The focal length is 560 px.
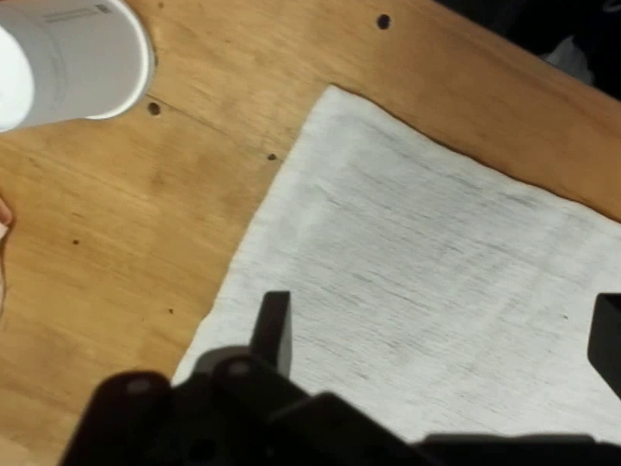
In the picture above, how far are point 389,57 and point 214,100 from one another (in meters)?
0.126

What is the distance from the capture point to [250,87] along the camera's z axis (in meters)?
0.394

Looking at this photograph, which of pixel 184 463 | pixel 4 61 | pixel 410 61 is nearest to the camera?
pixel 184 463

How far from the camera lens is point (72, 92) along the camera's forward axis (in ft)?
1.062

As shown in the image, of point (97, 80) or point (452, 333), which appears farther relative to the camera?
point (452, 333)

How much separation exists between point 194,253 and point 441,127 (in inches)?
8.44

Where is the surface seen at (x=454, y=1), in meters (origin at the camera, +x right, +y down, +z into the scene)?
(0.295, -0.474, 1.137)

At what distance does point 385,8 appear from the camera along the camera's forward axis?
0.359 m

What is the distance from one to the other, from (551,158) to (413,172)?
9.5cm

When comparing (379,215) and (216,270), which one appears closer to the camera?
(379,215)

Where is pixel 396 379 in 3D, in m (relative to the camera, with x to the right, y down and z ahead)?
(0.072, 0.123, 0.469)

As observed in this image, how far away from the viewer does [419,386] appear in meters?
0.468

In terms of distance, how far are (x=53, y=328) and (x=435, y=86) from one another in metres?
0.380

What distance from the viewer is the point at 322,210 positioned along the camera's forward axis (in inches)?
16.51

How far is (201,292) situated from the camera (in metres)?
0.465

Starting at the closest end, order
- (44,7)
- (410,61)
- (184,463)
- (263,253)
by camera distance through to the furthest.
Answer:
(184,463), (44,7), (410,61), (263,253)

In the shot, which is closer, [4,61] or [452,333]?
[4,61]

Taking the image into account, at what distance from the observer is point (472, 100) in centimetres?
37.4

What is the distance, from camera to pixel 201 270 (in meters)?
0.458

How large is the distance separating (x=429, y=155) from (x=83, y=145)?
0.843 feet

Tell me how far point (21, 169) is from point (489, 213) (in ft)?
1.170

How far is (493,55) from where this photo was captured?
1.180 feet

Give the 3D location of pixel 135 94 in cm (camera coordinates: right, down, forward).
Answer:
(-12.2, -9.7, 40.0)
